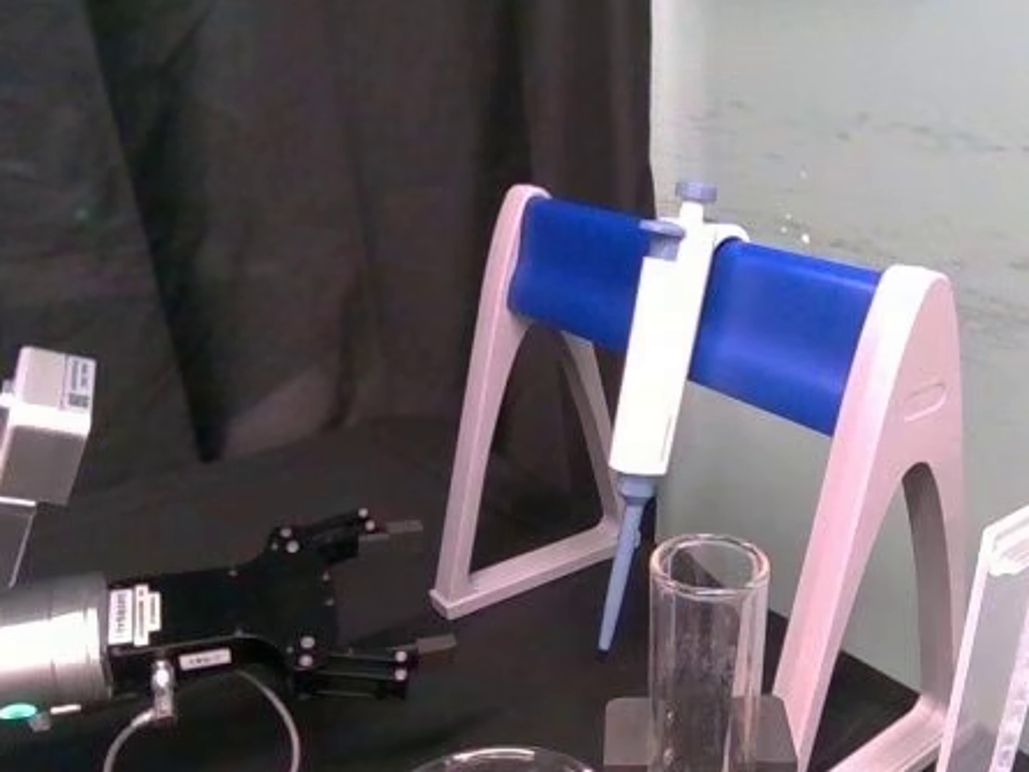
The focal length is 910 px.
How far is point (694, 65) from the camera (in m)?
0.91
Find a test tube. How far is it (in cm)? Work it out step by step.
Position in the image: (715, 743)
Edges: (653, 723), (755, 724)
Span in the image = √((755 - 653)² + (724 - 723)²) = 102 px
Physical span ≈ 1.6 cm
Distance from the camera = focal length · physical span / span in the image = 910 · 1.6 / 102 = 14.3 cm
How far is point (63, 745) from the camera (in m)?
0.49
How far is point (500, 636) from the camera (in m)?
0.60
